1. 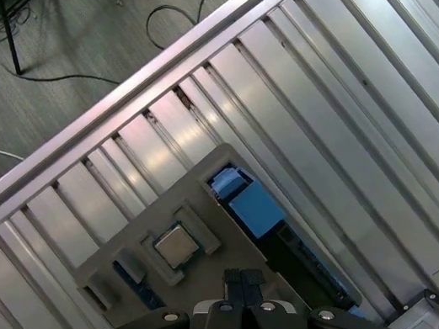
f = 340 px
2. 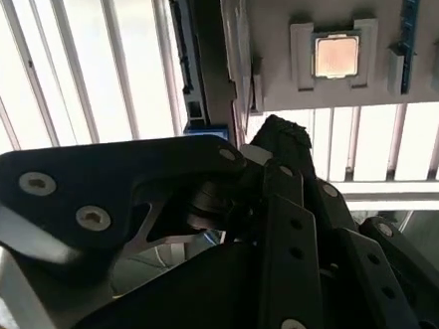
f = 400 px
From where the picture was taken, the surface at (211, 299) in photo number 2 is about 0.073 metres away.
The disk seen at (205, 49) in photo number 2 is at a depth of 0.168 metres.
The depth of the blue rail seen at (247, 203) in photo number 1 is 0.187 metres.
